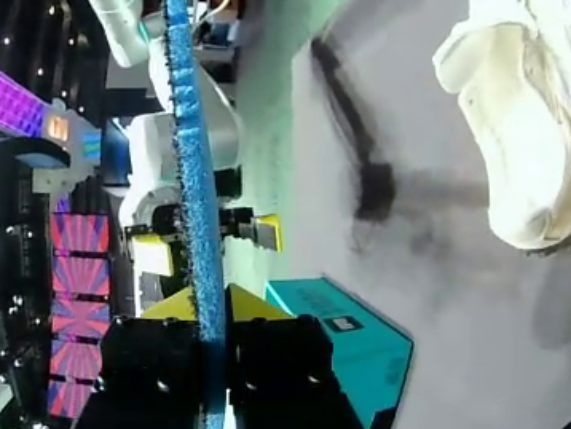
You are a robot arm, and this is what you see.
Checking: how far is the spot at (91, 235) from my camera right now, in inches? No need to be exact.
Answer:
237 in
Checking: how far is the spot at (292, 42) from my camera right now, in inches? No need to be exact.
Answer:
117 in
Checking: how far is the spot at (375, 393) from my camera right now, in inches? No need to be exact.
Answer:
18 in
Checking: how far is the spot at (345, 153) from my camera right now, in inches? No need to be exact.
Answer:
27 in
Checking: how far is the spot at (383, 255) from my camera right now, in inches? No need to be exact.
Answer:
22 in
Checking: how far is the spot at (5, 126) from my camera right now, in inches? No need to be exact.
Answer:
154 in
